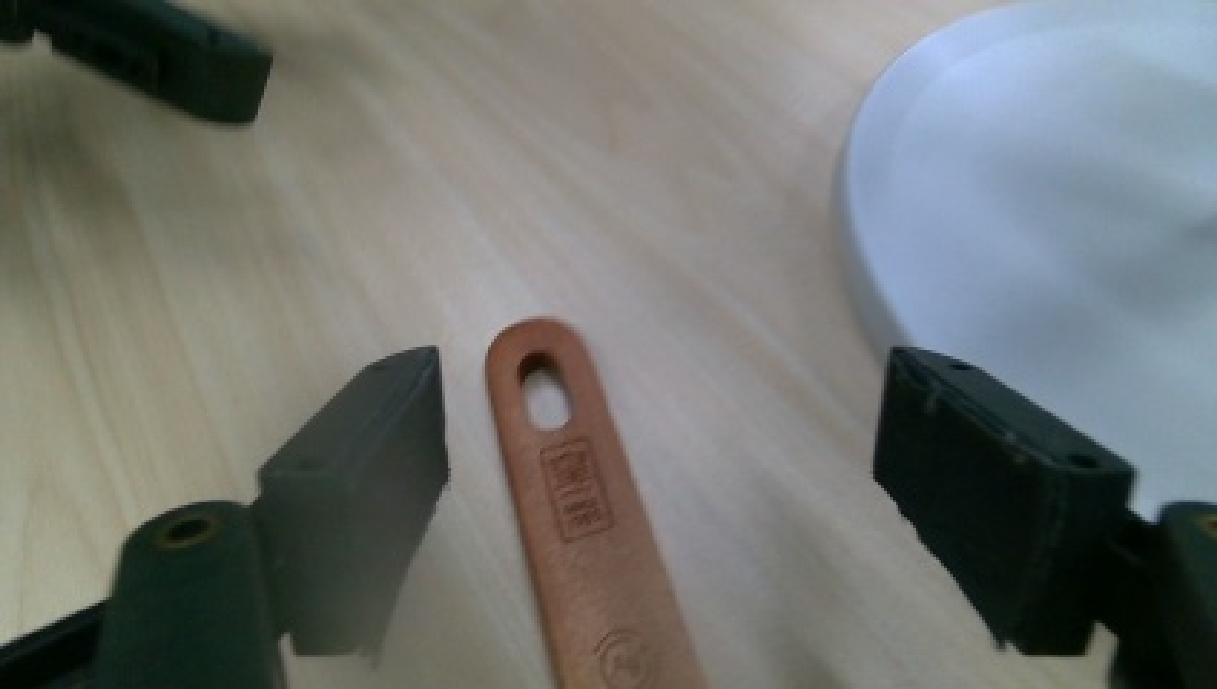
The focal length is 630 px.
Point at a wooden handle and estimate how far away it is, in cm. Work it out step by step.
Location: (609, 612)
Edges: (523, 535), (639, 494)
Apparent span = sqrt((639 - 523)^2 + (535 - 494)^2) = 123 px
Actual span: about 2.4 cm
Distance = focal length * actual span / apparent span = 630 * 2.4 / 123 = 12.3 cm
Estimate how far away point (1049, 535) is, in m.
0.065
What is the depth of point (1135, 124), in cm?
17.6
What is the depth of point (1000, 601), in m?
0.072
